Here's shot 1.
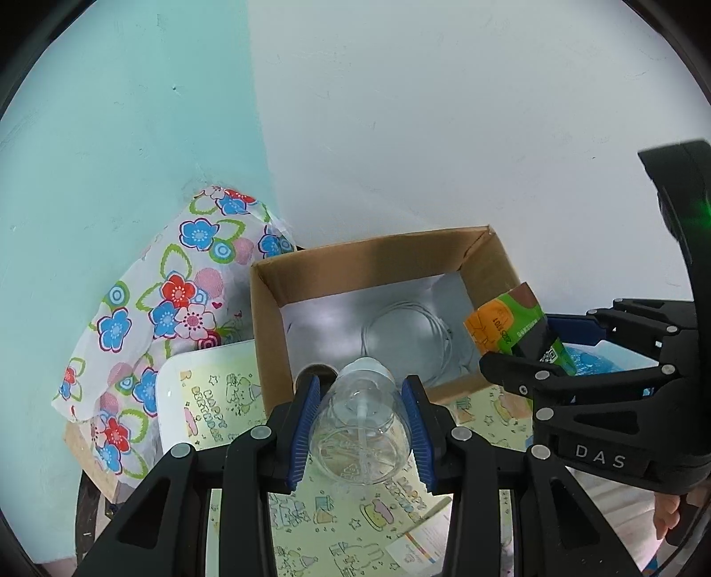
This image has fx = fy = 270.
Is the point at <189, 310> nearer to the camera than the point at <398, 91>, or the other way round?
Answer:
the point at <398, 91>
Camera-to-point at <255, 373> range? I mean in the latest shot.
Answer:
33.6 cm
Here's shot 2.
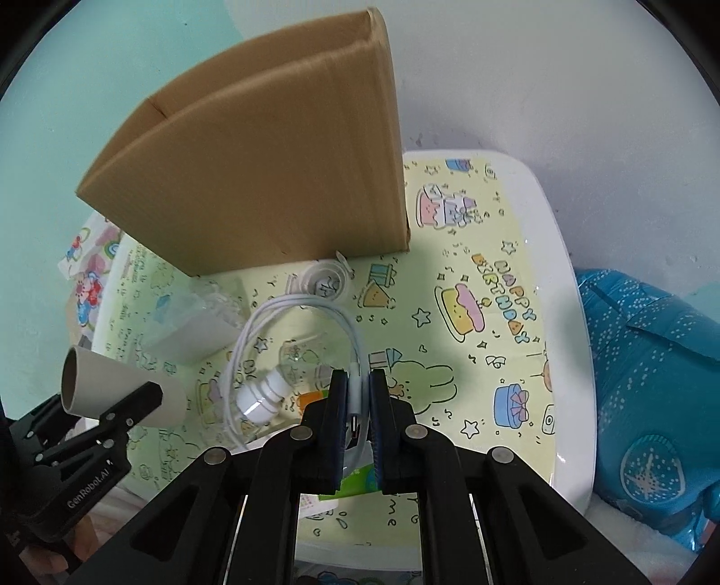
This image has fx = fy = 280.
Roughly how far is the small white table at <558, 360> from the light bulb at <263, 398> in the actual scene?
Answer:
21.6 cm
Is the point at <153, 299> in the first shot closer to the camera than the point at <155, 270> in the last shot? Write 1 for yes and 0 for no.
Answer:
0
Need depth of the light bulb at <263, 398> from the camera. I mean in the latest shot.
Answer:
17.7 cm
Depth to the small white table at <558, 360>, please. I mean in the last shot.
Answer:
16.2 cm
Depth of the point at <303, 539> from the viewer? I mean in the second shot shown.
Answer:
15.1 cm
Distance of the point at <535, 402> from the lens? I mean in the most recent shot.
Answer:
15.7 cm
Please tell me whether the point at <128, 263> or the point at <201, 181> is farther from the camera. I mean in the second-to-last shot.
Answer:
the point at <201, 181>
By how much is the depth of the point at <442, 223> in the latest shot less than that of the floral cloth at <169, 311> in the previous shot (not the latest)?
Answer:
15.1 cm
